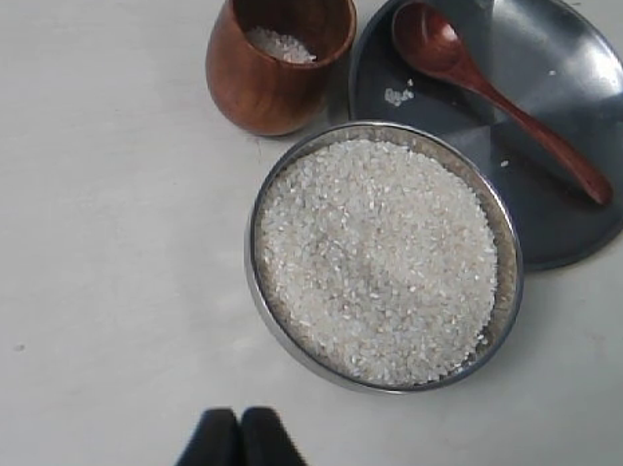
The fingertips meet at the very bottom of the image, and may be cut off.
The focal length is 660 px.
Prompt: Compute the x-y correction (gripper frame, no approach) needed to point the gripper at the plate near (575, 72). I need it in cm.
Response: right 22.7 cm, up 4.8 cm

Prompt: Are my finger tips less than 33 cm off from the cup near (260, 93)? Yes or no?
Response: yes

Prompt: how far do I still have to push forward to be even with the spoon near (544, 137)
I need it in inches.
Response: roughly 12.6 in

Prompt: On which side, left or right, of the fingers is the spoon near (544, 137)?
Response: right

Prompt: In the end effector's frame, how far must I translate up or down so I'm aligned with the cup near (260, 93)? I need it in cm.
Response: up 4.5 cm

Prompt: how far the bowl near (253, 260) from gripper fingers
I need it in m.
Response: roughly 0.189 m

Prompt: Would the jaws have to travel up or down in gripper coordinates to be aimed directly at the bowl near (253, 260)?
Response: down

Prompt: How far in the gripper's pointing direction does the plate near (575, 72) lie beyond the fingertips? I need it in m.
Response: roughly 0.364 m

